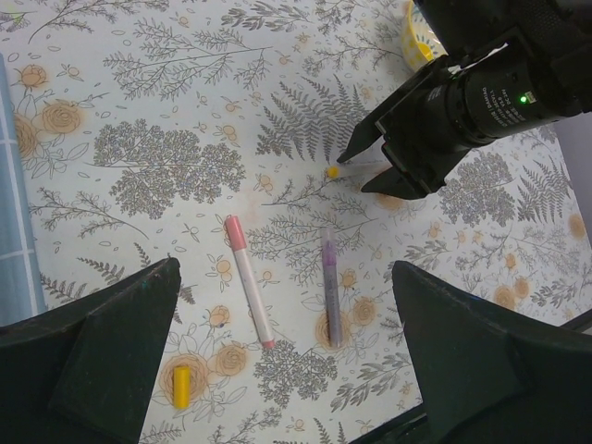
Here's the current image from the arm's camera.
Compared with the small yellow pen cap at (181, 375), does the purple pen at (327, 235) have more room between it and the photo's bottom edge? yes
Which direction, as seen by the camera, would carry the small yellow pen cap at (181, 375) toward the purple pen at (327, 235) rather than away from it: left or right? right
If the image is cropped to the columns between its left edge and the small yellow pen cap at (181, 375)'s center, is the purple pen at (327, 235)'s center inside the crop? no
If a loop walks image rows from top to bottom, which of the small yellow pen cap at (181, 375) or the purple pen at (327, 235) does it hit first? the purple pen
